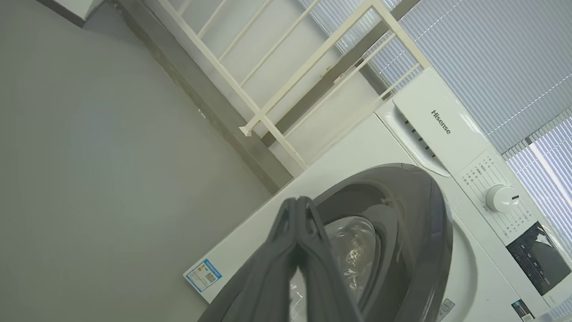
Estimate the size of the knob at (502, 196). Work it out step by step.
Actual size ≈ 5.1 cm
Endpoints: (500, 212), (504, 185)
Apparent size = sqrt((504 - 500)^2 + (212 - 185)^2) = 27 px
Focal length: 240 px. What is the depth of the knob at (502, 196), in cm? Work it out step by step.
Distance = focal length * actual size / apparent size = 240 * 5.1 / 27 = 45.3 cm
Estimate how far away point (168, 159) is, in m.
0.88
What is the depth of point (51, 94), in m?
0.67
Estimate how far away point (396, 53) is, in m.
1.07
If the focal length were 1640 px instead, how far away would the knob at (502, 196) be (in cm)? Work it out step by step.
Distance = focal length * actual size / apparent size = 1640 * 5.1 / 27 = 309.8 cm
